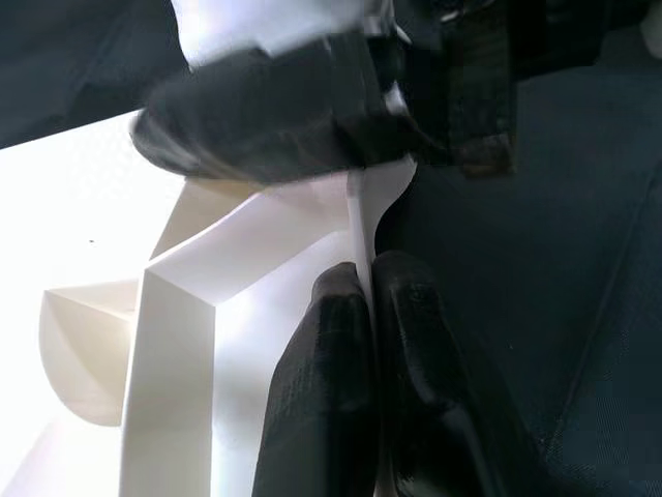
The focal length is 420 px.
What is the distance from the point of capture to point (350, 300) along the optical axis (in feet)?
0.223

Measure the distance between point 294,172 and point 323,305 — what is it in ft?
0.075

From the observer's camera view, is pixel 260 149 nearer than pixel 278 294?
Yes

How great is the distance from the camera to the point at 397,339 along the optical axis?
0.066 m

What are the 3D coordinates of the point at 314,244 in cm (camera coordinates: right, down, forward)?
(-0.7, -0.1, 14.4)

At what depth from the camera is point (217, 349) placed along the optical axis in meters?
0.144

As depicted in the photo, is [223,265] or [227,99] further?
[223,265]

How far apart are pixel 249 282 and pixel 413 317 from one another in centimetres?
9.3

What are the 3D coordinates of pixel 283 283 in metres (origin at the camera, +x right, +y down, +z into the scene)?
(-0.017, 0.012, 0.144)

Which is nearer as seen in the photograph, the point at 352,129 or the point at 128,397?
the point at 352,129

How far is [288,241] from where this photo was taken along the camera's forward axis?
0.142 metres

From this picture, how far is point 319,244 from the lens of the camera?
143 mm

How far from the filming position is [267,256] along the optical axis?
0.144m

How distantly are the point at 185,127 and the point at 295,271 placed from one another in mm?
79

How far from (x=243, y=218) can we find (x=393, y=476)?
3.50 inches

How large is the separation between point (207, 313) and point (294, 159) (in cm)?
9.6

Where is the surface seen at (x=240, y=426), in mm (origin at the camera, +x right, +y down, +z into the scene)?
(-28, 54, 126)

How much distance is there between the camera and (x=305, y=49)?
0.064 m

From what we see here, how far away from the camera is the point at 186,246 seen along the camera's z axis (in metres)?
0.135

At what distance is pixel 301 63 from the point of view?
0.209ft

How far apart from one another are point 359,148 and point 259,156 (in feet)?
0.055
